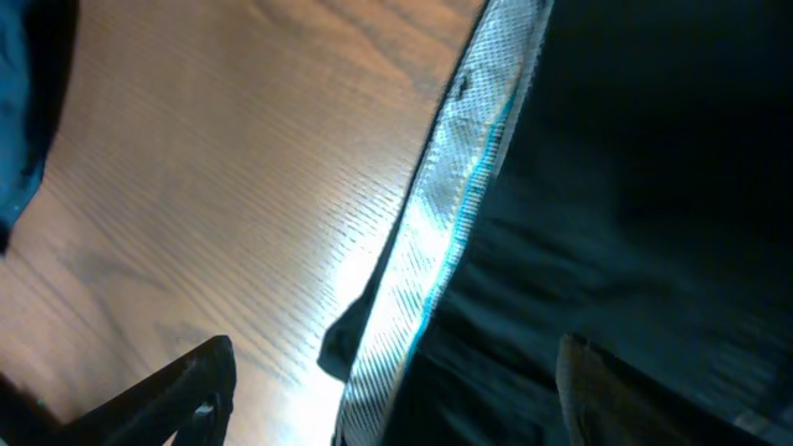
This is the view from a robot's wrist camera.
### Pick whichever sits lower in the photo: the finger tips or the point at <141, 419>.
the point at <141, 419>

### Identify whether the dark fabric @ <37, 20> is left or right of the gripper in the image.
left

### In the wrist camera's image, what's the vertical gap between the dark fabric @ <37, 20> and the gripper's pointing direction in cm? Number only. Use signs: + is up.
8.1

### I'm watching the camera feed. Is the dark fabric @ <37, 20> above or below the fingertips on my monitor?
above

